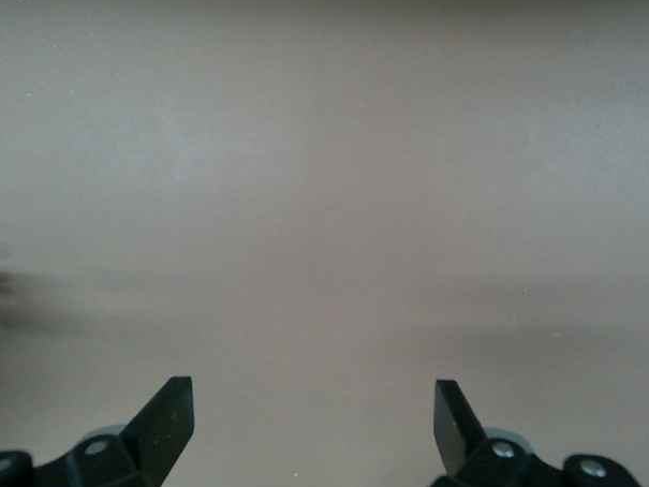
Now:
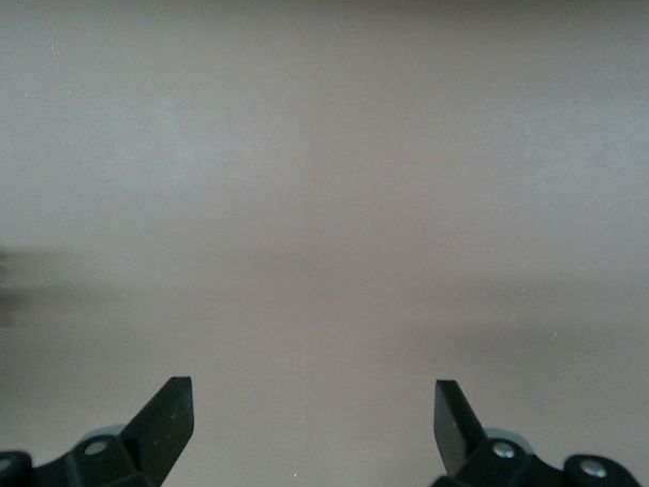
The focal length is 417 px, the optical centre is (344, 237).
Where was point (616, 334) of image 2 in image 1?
[616, 335]
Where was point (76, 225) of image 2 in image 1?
[78, 225]
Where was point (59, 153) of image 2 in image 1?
[61, 153]
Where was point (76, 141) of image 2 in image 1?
[78, 140]
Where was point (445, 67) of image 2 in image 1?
[447, 68]
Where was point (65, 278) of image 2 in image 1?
[67, 277]
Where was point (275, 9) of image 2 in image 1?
[277, 9]
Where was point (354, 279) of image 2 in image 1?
[355, 279]
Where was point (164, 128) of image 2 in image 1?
[166, 128]
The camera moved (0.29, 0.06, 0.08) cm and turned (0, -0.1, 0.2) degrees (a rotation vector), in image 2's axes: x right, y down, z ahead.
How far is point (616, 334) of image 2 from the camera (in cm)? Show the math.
In image 1: (616, 335)
Lens distortion: small
Corrected for the turn = (616, 335) rotated by (0, 0.1, -0.2) degrees = (617, 334)
Disparity in x = 617 − 616 = 1 px, too small to triangulate
Depth by eye ≈ 58.0 cm
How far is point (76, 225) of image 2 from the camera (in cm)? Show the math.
In image 1: (78, 225)
Lens distortion: small
Corrected for the turn = (78, 225) rotated by (0, 0.1, -0.2) degrees = (79, 226)
Disparity in x = 79 − 76 = 3 px, too small to triangulate
Depth by eye ≈ 57.4 cm
